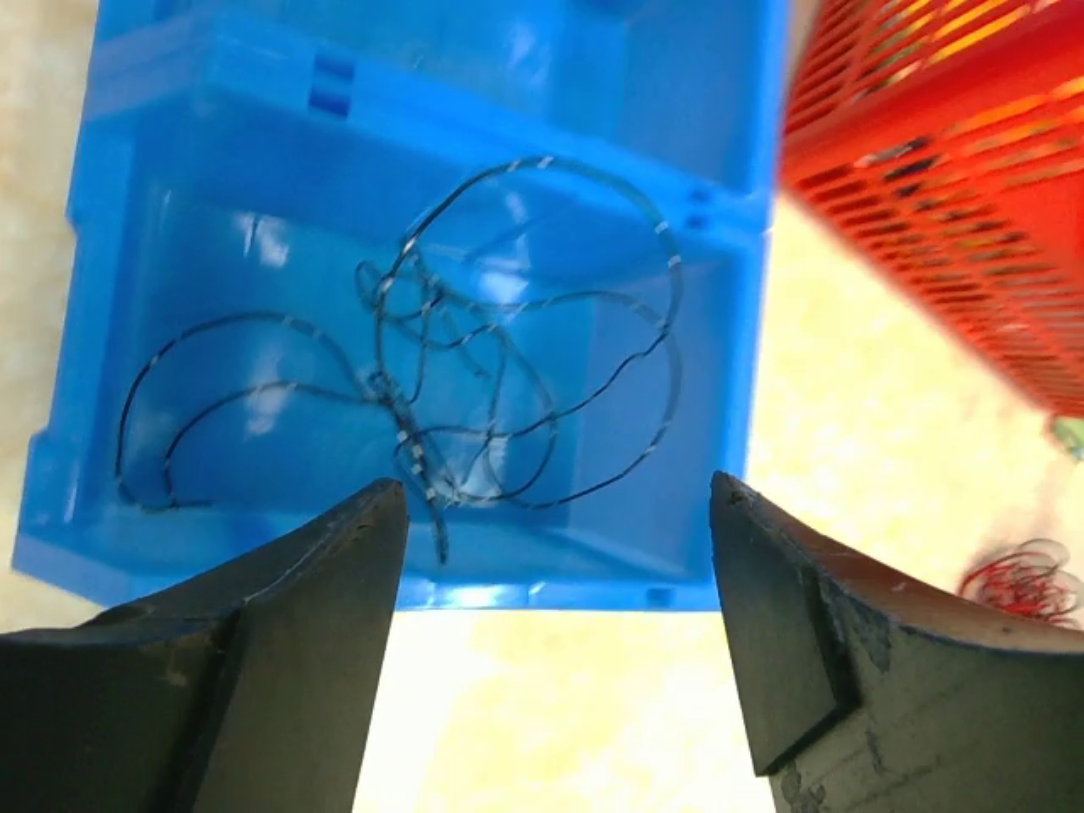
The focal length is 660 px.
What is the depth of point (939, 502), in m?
0.498
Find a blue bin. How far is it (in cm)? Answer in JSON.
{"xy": [434, 244], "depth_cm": 29.8}
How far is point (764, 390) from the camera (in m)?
0.414
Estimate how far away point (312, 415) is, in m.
0.288
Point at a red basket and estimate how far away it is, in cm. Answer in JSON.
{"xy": [935, 144], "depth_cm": 32.0}
